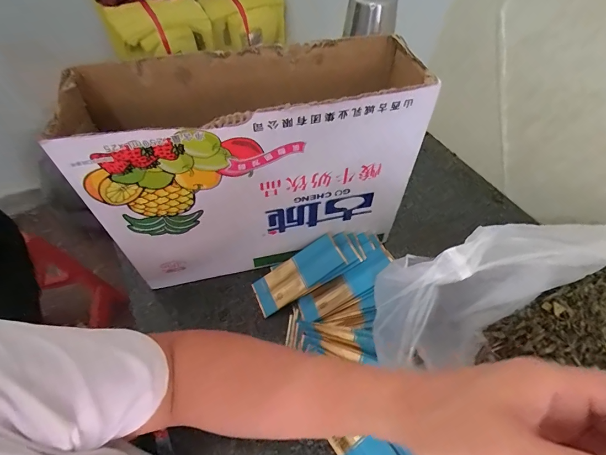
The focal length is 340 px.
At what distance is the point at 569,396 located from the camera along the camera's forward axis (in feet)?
0.56

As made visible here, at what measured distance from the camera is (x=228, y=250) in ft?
1.45

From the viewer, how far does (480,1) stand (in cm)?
52.0

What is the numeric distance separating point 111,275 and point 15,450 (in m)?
1.38

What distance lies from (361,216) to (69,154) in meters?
0.32

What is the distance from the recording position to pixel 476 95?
0.59m

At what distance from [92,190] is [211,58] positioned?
0.17 metres

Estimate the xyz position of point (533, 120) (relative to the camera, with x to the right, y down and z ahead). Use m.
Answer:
(0.345, -0.161, 0.514)

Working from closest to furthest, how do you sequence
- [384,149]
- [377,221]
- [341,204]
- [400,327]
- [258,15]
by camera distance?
1. [400,327]
2. [384,149]
3. [341,204]
4. [377,221]
5. [258,15]

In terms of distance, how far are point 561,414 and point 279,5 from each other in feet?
3.96

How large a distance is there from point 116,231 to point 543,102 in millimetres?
590

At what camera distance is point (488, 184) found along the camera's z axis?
0.62 metres

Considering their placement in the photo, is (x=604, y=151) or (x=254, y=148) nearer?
(x=254, y=148)

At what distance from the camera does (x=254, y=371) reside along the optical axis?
283 mm

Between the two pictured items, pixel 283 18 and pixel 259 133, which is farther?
pixel 283 18

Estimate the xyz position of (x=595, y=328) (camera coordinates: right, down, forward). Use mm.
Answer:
(230, 80, 270)

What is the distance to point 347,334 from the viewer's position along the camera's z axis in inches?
15.39

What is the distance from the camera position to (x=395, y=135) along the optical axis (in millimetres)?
356

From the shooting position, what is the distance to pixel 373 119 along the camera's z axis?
331 mm

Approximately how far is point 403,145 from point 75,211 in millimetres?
1327

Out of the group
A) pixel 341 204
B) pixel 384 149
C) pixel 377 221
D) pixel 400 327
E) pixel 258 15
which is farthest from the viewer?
pixel 258 15

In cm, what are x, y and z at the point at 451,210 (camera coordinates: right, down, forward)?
(25.0, -2.9, 57.5)
